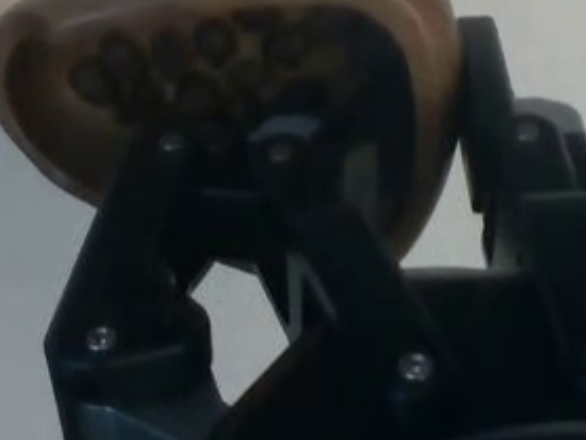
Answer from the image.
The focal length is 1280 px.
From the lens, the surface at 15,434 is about 62.6 cm away.
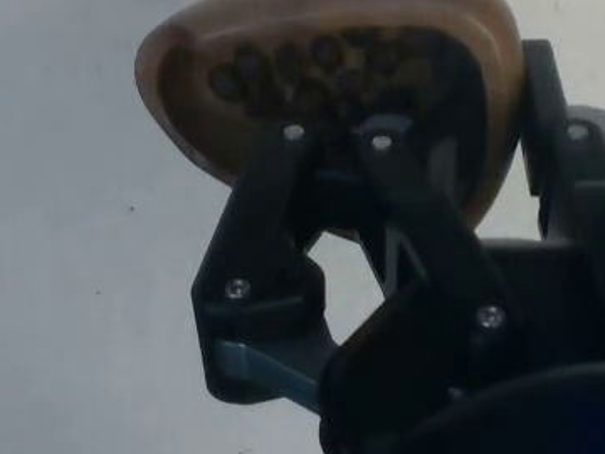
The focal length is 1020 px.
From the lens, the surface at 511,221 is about 54.3 cm away.
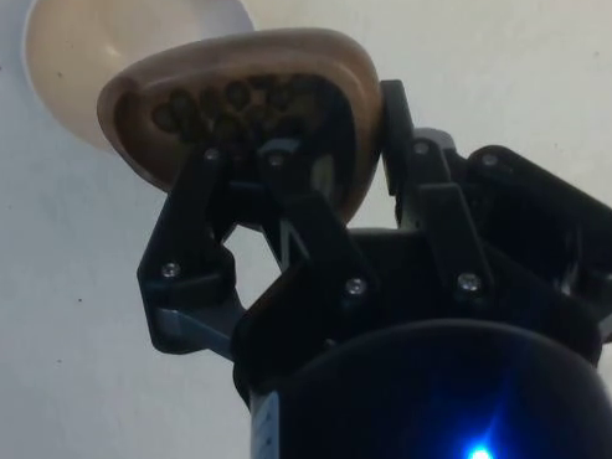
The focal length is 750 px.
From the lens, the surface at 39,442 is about 64.4 cm away.
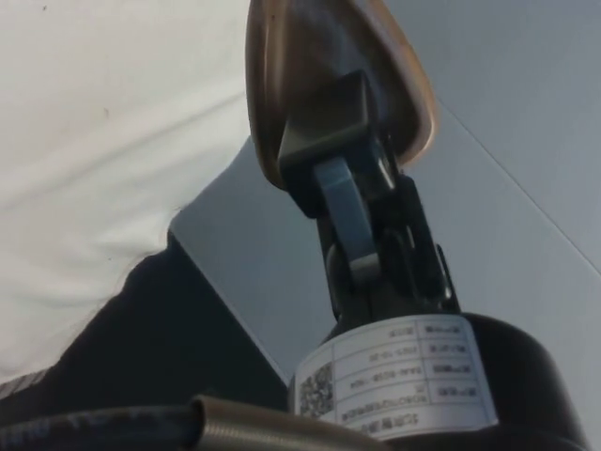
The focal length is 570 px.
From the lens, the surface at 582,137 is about 116.2 cm away.
